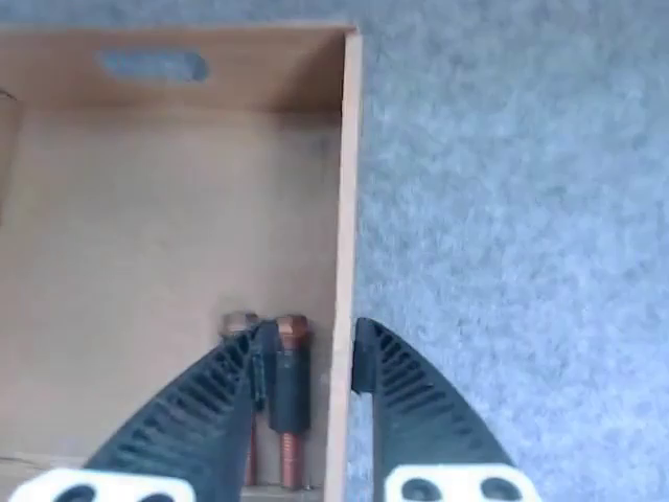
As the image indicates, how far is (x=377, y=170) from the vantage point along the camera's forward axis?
0.731 ft

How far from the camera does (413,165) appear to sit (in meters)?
0.22

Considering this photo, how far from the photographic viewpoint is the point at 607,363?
0.20 m

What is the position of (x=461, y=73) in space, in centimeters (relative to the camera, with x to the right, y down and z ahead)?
(6.3, -8.0, 22.2)

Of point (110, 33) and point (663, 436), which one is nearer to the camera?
point (110, 33)

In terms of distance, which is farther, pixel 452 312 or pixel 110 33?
pixel 452 312

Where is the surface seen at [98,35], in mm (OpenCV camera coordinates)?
(-84, -77, 176)

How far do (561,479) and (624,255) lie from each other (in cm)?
10.0

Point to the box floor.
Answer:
[158, 209]

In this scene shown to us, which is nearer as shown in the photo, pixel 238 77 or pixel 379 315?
pixel 238 77

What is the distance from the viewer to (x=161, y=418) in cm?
7.3

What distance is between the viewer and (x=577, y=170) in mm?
214

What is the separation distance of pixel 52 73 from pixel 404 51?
15.7cm

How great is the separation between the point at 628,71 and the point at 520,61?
48 mm

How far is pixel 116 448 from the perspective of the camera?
6.7cm

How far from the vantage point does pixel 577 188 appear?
21.3 centimetres

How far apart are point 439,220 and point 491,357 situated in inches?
2.55

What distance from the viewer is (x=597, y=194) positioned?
0.21m
